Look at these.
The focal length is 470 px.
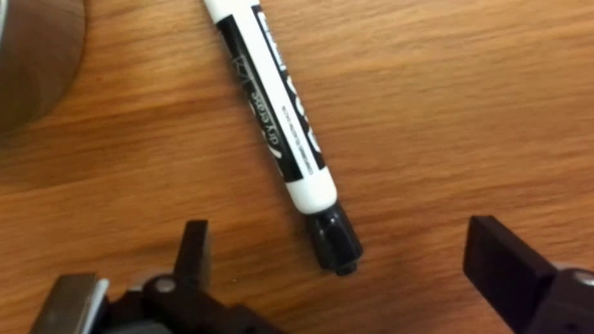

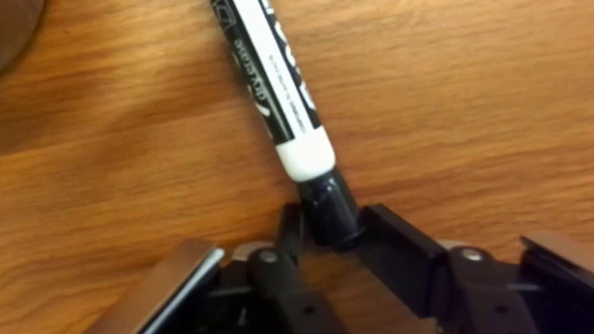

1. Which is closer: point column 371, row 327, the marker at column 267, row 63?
point column 371, row 327
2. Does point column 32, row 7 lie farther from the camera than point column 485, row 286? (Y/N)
Y
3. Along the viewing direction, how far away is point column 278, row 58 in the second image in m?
0.149
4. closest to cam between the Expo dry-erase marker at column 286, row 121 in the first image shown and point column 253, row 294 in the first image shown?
Expo dry-erase marker at column 286, row 121 in the first image shown
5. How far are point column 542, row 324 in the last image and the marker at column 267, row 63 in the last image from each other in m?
0.101
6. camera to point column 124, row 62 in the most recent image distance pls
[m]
0.167
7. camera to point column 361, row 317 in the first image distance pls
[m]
0.205
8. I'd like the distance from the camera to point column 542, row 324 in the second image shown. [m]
0.111
